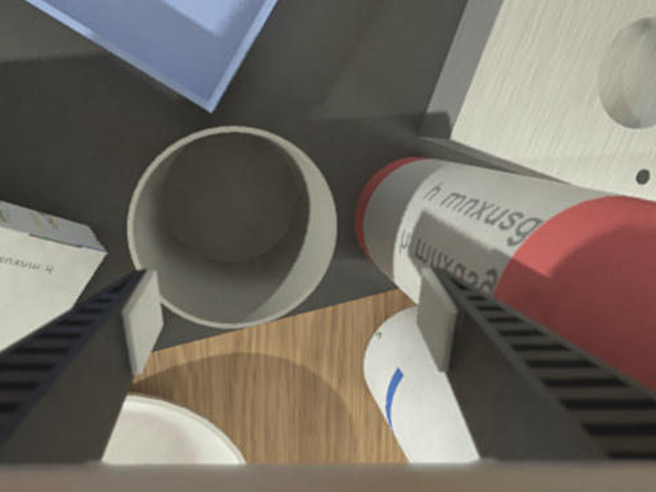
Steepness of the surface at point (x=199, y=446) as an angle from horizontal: 33 deg
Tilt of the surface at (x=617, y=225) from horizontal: 90 deg
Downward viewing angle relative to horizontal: 69 deg
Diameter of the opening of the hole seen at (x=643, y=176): 0.8 centimeters
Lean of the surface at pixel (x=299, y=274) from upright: 1 deg
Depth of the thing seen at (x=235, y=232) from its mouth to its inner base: 6.7 centimeters
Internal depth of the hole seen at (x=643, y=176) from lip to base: 0.6 centimeters
